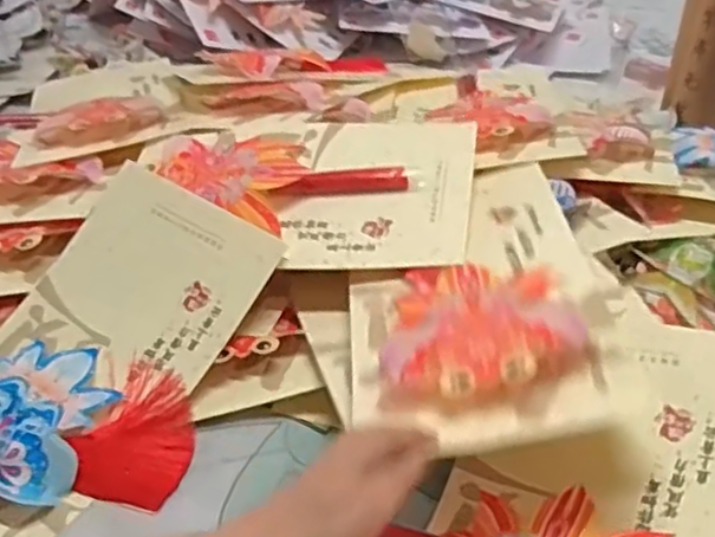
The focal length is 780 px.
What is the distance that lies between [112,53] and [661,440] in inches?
36.18

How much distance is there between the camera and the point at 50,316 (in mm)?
627

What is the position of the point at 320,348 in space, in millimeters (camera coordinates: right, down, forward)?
(-28, 61, 593)

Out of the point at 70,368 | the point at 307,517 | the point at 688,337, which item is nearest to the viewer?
the point at 307,517

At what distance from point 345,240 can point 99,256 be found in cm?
20.6

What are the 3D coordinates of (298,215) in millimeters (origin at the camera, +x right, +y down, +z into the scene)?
(-50, -44, 651)

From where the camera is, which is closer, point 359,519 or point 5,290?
point 359,519

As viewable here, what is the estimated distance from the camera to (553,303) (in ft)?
1.658

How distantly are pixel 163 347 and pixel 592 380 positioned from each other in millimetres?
323

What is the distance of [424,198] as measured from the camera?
64.4 cm

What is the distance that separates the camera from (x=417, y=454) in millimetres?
410

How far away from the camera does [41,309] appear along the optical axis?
2.072 ft

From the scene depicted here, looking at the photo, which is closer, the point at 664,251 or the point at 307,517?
the point at 307,517

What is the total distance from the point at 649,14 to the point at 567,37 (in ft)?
0.685

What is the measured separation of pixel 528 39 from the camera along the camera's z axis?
3.673 ft

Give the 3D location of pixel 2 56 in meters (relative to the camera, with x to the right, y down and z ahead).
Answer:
(-0.521, -0.311, 1.143)

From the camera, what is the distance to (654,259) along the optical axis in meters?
0.683

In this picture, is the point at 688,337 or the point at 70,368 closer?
the point at 688,337

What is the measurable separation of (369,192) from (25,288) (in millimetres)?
299

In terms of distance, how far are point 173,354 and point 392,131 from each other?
0.272 meters

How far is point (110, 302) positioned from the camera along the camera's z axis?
2.058 feet

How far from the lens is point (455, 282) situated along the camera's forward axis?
0.560 metres

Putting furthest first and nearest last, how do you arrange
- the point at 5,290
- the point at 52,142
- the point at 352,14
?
the point at 352,14 > the point at 52,142 > the point at 5,290
